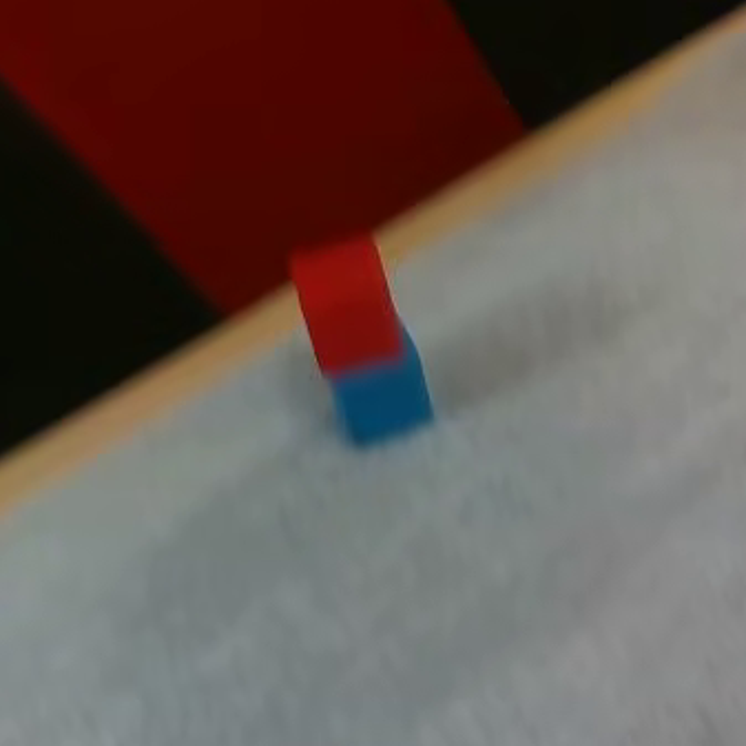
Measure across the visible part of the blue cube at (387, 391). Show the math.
Real size ≈ 4.1 cm
Opposite edges: (339, 416), (422, 374)
Size in pixels = sqrt((422 - 339)^2 + (416 - 374)^2) = 93 px
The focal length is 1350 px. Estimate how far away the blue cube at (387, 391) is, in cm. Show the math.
Depth = focal length * real size / size in pixels = 1350 * 4.1 / 93 = 59.5 cm
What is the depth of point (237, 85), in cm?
96.5
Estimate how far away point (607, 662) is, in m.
0.495
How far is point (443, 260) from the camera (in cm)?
69.3
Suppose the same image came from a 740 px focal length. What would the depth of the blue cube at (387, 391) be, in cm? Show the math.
Depth = focal length * real size / size in pixels = 740 * 4.1 / 93 = 32.6 cm
